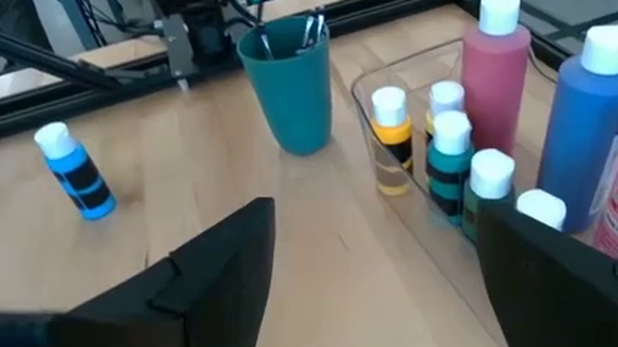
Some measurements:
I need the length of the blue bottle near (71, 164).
4.1 inches

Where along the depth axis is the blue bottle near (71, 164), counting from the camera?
16.3 inches

